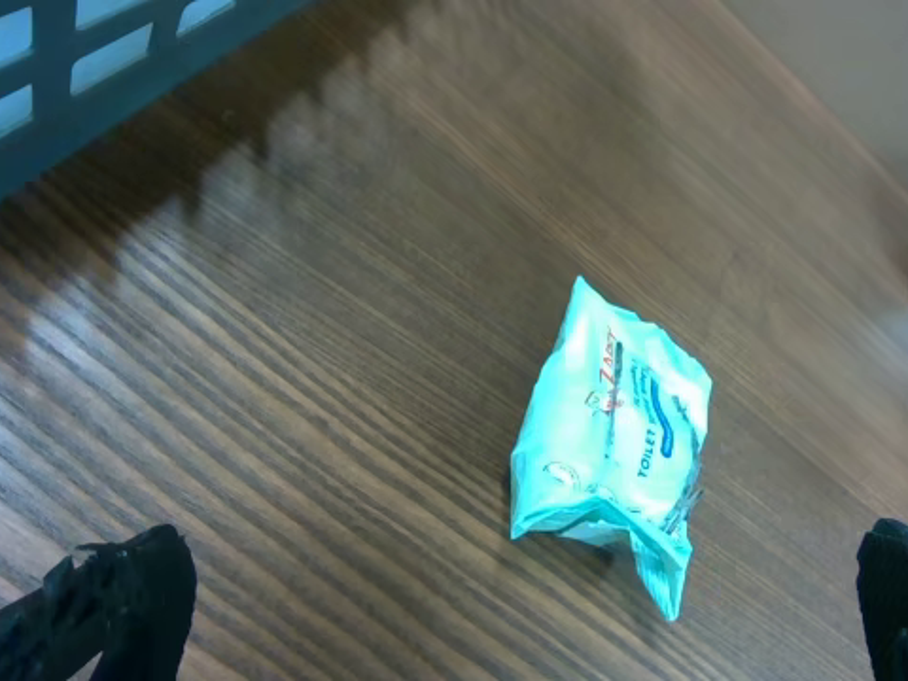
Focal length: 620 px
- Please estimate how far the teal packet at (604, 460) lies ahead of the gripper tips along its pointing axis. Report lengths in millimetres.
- 100 millimetres forward.
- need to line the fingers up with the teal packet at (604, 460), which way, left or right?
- Right, that's it.
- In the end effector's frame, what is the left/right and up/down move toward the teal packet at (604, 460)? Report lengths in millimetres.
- Move the gripper 22 millimetres right and 57 millimetres down.
